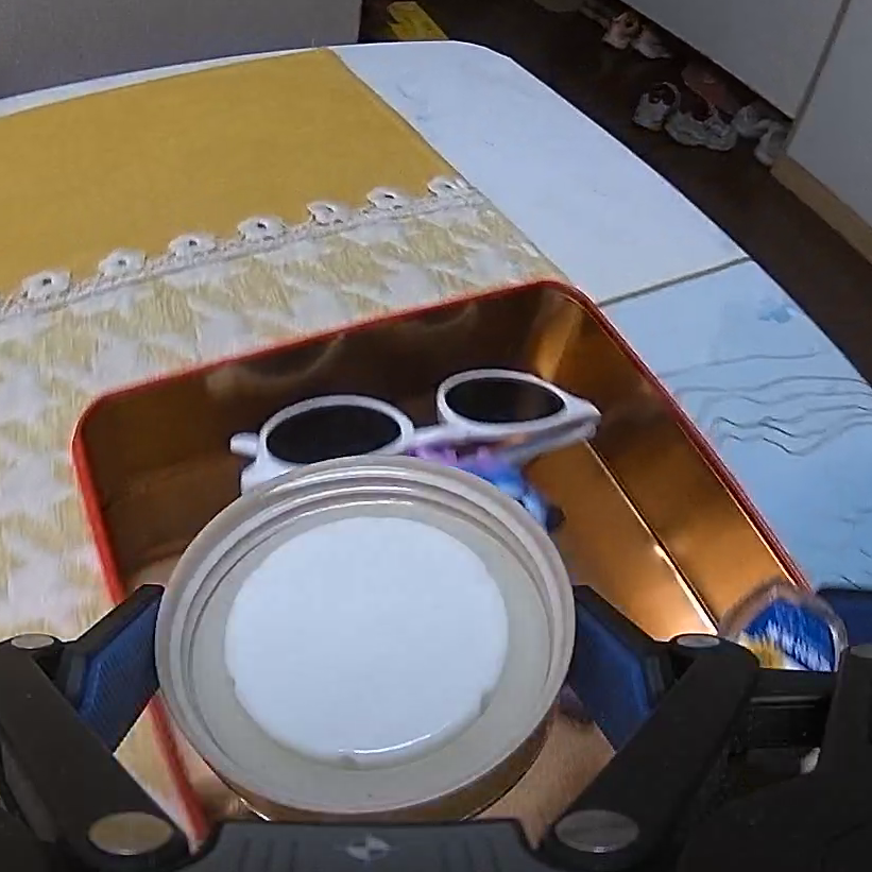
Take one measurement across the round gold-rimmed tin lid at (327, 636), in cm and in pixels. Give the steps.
Physical size ≈ 7.1 cm
Edge pixels: (156, 636), (573, 636)
Apparent size = 573 - 156 = 417 px
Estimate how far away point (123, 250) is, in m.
0.359
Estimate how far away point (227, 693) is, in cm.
12.9
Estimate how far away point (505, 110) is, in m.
0.482
